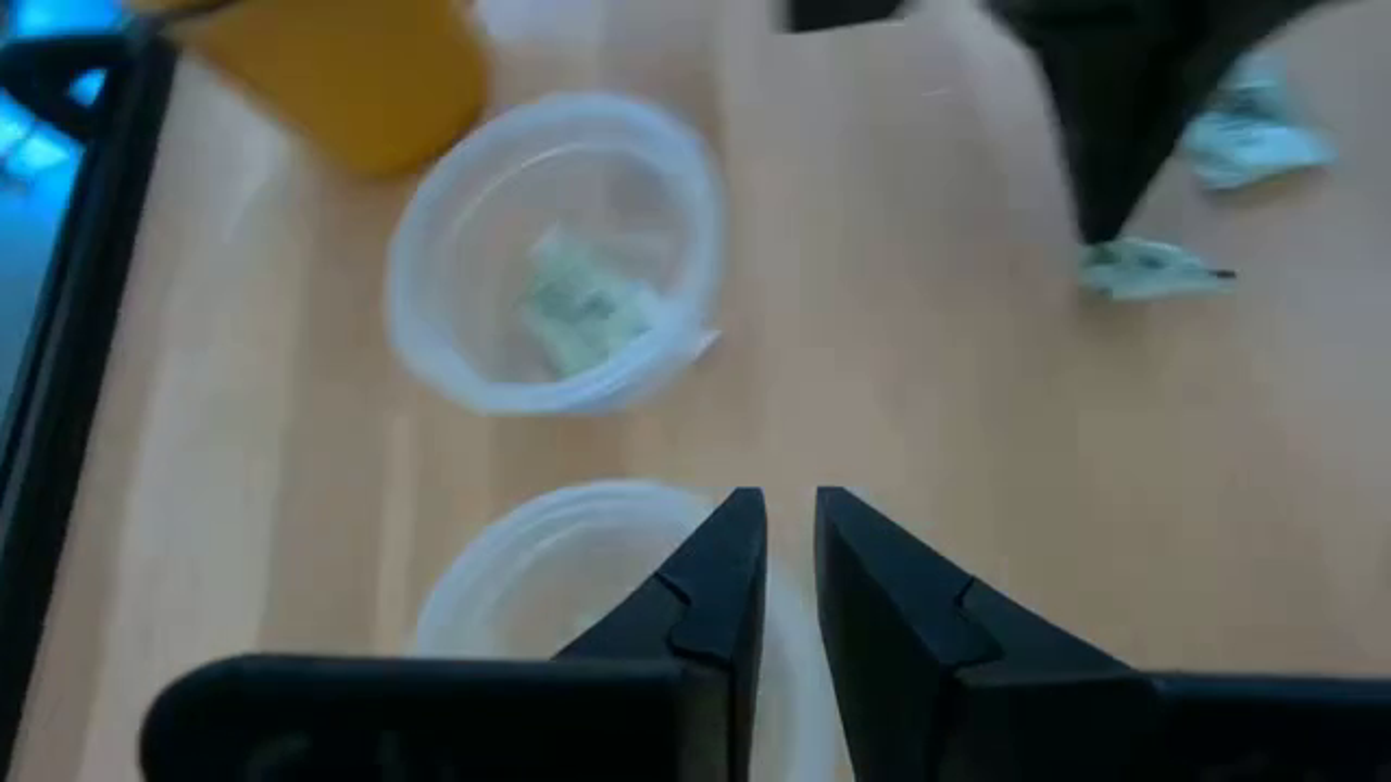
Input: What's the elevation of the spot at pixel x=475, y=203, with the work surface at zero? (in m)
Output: 0.036 m
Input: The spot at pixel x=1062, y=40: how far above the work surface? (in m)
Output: 0.069 m
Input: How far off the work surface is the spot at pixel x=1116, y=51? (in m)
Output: 0.062 m
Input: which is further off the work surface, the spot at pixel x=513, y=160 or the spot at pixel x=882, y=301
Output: the spot at pixel x=513, y=160
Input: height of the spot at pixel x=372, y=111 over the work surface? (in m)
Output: 0.024 m
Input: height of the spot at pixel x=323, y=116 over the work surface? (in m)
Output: 0.030 m
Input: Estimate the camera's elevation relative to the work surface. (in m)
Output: 0.216 m
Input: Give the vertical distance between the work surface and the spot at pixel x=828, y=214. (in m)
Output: 0.000 m
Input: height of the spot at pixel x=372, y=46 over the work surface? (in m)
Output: 0.046 m
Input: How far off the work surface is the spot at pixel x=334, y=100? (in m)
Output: 0.034 m
